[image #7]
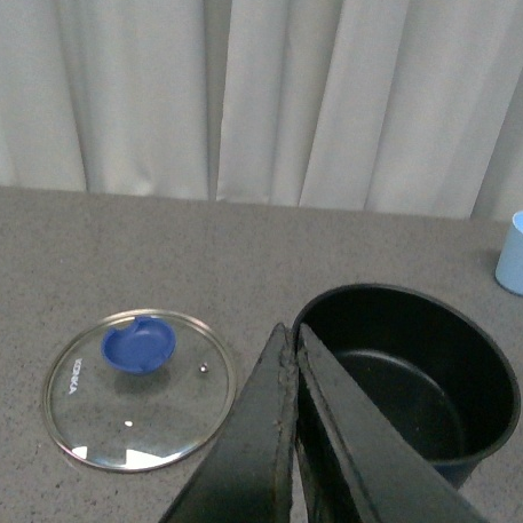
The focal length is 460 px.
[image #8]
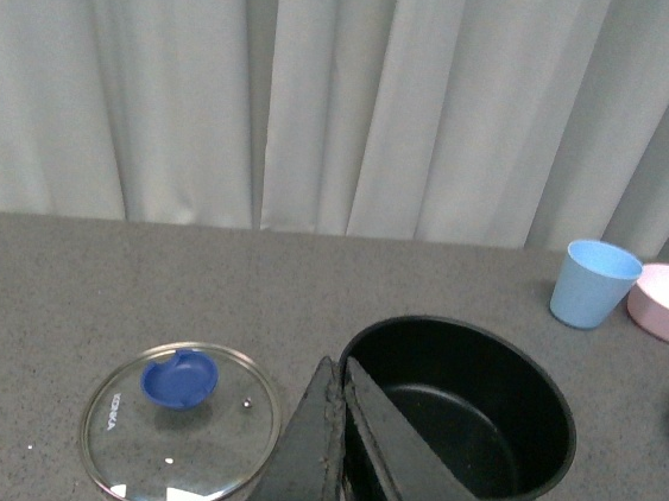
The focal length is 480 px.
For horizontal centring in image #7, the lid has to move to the right.
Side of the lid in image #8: left.
